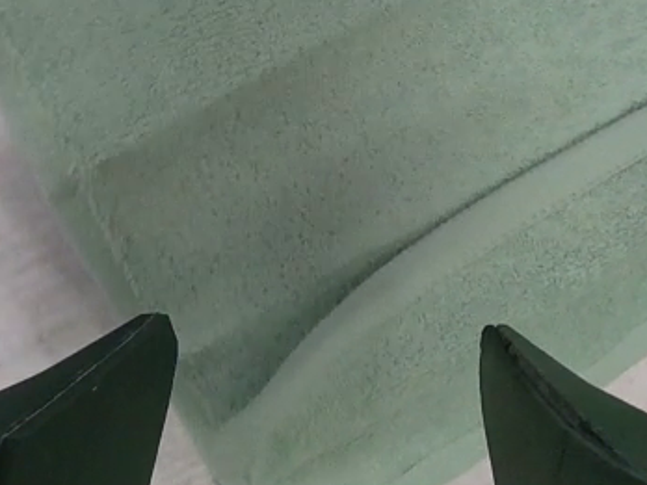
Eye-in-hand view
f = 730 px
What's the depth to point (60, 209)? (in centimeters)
18.3
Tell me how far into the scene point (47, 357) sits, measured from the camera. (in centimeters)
19.2
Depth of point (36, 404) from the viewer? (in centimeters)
9.8
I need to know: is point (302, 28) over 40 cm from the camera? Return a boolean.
false
